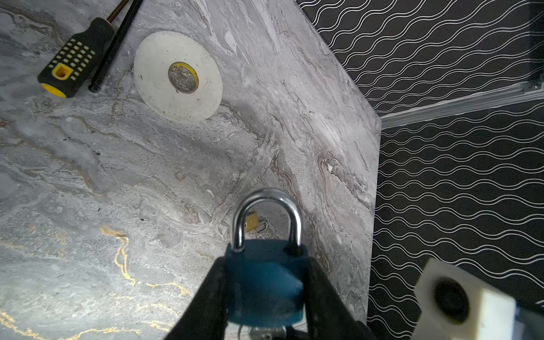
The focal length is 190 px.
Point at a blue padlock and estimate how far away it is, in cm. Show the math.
Position in the image: (267, 265)
Edge pixels: (225, 257), (307, 257)
Size in the image = 307 - 225 = 82 px
Actual size: about 3.5 cm
Distance = focal length * actual size / size in the image = 190 * 3.5 / 82 = 8.1 cm
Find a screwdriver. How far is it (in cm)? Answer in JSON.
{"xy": [68, 68], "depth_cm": 18.2}
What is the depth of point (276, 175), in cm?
37.9
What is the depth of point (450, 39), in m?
0.49
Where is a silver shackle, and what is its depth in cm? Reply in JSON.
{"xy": [267, 194], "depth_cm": 8.1}
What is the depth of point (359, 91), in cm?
65.1
